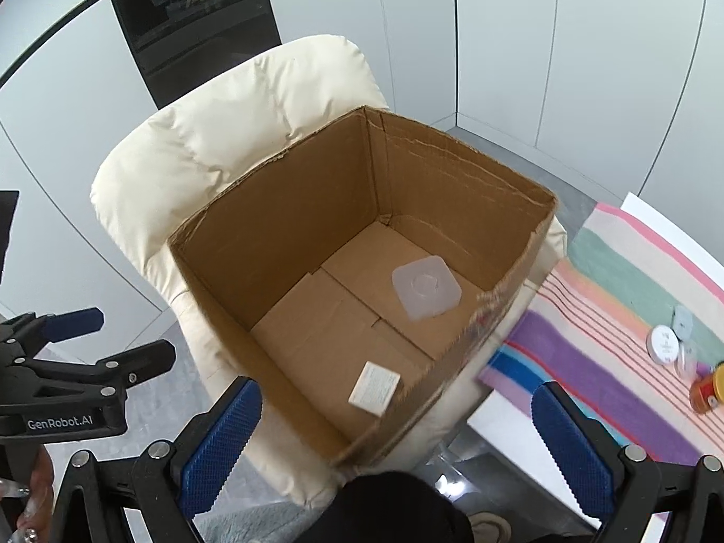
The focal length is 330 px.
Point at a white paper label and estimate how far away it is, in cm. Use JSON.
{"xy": [375, 384], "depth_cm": 34.5}
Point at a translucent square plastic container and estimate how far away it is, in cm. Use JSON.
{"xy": [426, 287], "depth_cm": 44.0}
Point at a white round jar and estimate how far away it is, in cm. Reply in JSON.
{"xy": [664, 345], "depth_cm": 32.6}
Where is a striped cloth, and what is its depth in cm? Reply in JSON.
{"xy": [605, 378], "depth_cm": 33.4}
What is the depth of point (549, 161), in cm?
114.9
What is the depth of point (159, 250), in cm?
36.8
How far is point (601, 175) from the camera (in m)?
0.99
